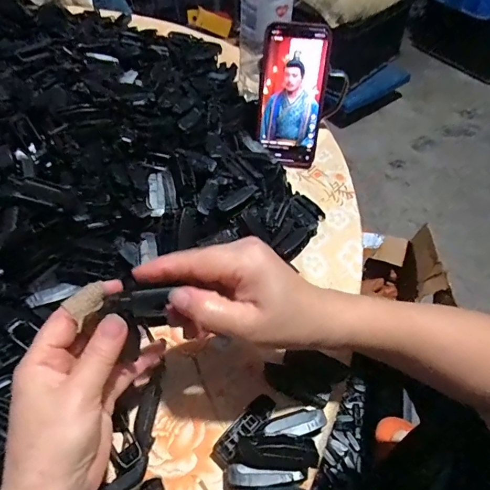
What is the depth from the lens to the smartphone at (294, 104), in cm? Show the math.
Edges: (301, 22), (283, 164)
Physical span parallel to the image plane ≈ 17.4 cm
Span in pixels = √((301 - 283)² + (164 - 22)²) = 143 px
Focal length ≈ 400 px
Depth = focal length · physical span / span in pixels = 400 · 17.4 / 143 = 48.7 cm
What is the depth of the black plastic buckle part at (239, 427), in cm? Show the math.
Edges: (270, 397), (214, 462)
Physical span parallel to the image plane ≈ 6.5 cm
Span in pixels = √((270 - 214)² + (462 - 397)²) = 86 px
Depth = focal length · physical span / span in pixels = 400 · 6.5 / 86 = 30.2 cm
